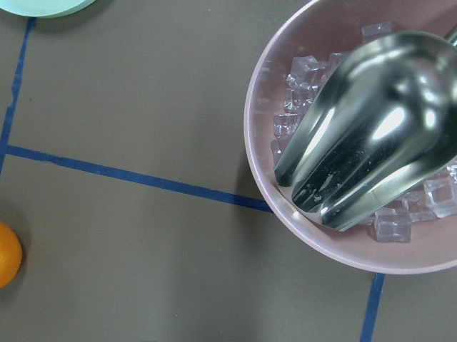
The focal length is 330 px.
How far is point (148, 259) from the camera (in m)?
0.331
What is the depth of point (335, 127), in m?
0.242
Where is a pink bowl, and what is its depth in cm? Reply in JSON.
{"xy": [324, 28], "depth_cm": 26.1}
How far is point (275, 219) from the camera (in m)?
0.319
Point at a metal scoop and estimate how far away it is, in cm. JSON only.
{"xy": [376, 132], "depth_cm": 23.5}
